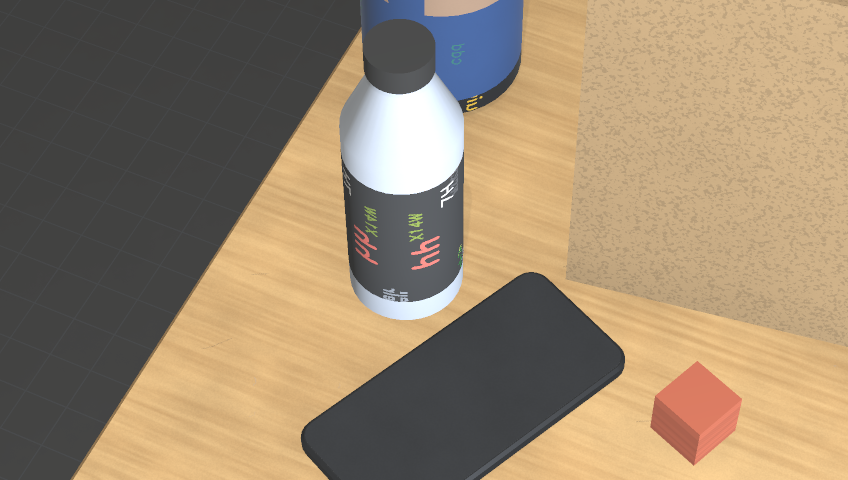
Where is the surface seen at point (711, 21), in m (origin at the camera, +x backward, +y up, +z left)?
(-0.782, 0.085, -0.112)

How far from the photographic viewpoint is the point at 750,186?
2.804ft

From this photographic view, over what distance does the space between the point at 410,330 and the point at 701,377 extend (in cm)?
13.9

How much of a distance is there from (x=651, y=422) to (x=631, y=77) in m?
0.17

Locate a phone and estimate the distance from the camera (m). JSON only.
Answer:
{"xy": [469, 391], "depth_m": 0.904}

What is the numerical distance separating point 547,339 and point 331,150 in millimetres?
157

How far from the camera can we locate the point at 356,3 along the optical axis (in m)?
2.02

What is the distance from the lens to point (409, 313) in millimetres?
933

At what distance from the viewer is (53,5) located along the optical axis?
2.02 m

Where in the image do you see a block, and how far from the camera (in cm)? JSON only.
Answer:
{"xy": [695, 413], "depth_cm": 87.4}

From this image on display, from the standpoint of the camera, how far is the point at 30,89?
1.96 meters

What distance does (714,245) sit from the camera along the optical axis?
89.5cm

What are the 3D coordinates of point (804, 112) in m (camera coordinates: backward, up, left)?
(-0.807, 0.051, -0.153)

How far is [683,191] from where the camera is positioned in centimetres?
87.1

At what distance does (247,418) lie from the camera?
907 millimetres

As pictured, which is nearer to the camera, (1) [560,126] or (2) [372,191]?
(2) [372,191]

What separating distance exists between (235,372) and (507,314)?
0.421 ft

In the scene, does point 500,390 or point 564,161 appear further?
point 564,161

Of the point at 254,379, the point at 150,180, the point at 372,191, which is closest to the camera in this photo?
the point at 372,191
